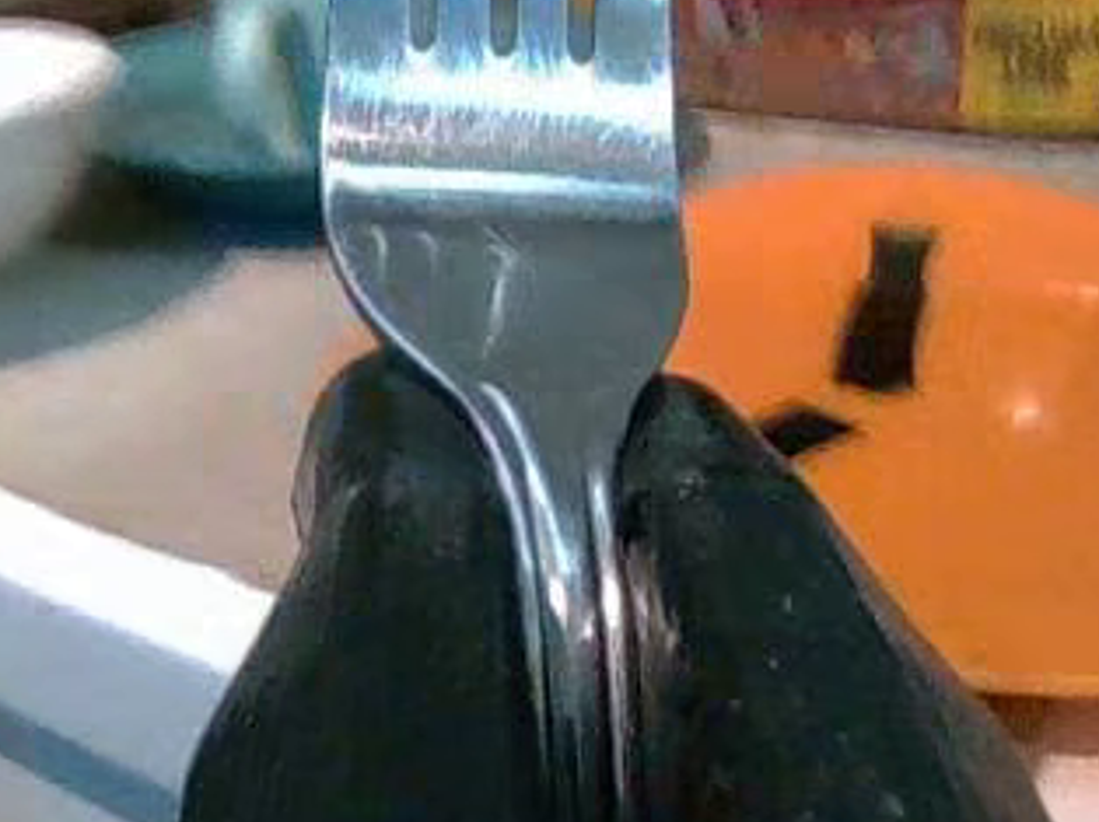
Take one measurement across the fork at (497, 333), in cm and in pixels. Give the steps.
True span ~ 2.1 cm
Opposite edges: (380, 334), (674, 333)
Apparent span = sqrt((674 - 380)**2 + (334 - 333)**2) = 294 px
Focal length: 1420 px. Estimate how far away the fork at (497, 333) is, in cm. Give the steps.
Distance = focal length * true span / apparent span = 1420 * 2.1 / 294 = 10.1 cm
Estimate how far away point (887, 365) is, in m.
0.305
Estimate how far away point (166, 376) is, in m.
0.336
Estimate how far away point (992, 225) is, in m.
0.357
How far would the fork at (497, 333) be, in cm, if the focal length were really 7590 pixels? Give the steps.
Distance = focal length * true span / apparent span = 7590 * 2.1 / 294 = 54.2 cm
